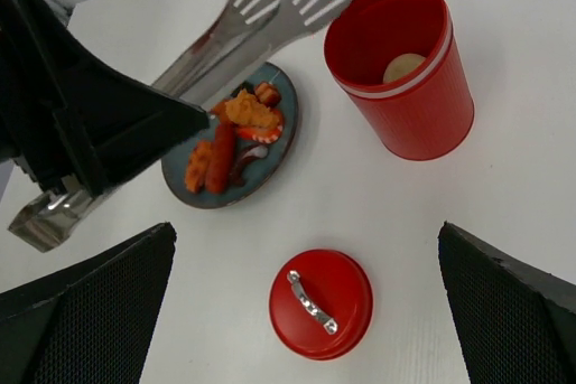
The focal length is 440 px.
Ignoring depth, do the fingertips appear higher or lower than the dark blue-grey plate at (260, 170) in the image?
lower
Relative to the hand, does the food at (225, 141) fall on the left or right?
left
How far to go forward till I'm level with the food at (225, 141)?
around 11.8 inches
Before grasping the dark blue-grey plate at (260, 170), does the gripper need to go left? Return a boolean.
true
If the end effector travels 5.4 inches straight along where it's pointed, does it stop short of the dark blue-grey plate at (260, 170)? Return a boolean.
true
